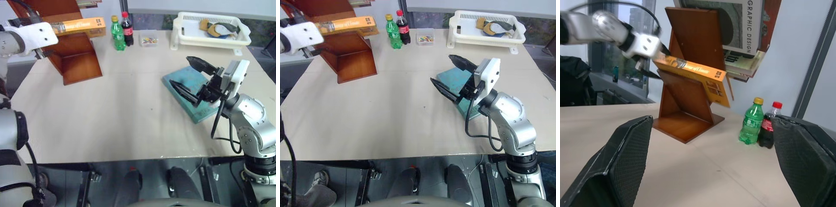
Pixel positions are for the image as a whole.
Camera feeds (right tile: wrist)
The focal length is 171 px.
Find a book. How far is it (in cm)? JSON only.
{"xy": [694, 74], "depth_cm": 44.8}
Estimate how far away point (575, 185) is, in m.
0.055
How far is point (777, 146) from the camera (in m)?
0.090
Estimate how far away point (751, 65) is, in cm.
53.2
